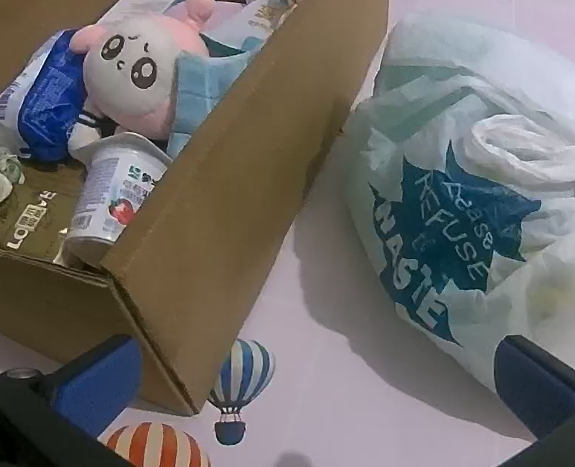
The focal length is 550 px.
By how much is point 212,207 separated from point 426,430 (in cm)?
15.1

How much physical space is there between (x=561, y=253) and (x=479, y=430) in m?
0.10

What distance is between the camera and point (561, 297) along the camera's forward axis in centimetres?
20.5

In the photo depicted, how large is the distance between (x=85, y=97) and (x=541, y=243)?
342 millimetres

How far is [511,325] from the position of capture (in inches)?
8.45

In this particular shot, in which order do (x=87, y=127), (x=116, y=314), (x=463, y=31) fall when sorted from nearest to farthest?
1. (x=116, y=314)
2. (x=463, y=31)
3. (x=87, y=127)

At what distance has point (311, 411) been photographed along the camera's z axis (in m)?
0.27

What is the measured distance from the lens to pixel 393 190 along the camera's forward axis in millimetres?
263

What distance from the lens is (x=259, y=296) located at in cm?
32.4

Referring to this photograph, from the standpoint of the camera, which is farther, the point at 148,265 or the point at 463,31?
the point at 463,31

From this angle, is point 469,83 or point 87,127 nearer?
point 469,83

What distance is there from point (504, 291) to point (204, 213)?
0.13 metres

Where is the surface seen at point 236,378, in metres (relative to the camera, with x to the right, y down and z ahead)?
(-0.027, 0.077, 0.291)

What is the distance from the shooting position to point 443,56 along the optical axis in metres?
0.27

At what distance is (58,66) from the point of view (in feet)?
1.30

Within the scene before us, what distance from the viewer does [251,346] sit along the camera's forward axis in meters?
0.30

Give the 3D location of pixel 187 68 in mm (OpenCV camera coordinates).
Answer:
(-68, -111, 360)

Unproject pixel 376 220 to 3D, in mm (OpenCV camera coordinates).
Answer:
(45, -7, 278)

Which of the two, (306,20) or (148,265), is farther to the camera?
(306,20)

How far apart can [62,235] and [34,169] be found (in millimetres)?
85

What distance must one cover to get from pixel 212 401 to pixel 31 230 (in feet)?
0.59

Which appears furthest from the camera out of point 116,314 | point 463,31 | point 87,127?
point 87,127

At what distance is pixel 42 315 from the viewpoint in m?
0.24
